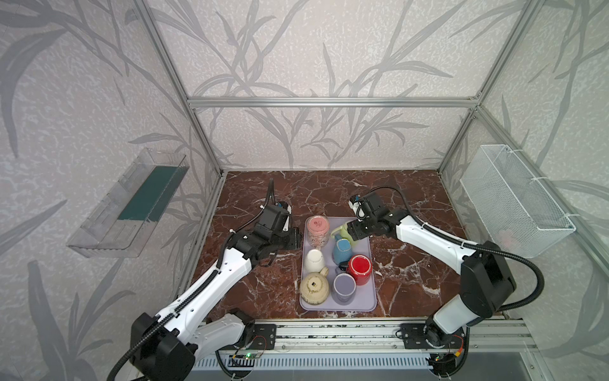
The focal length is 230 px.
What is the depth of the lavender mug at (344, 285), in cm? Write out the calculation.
Edges: (333, 285), (356, 285)
Physical size: about 7.8 cm
Apparent size = 356 - 333 = 23 px
Depth = focal length * physical size / apparent size = 230 * 7.8 / 23 = 78.0 cm
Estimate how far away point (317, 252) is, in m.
0.838
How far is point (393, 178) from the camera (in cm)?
121.3
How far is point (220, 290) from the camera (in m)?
0.468
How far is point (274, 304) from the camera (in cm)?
82.4
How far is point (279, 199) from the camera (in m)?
1.120
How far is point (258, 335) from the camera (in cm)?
75.6
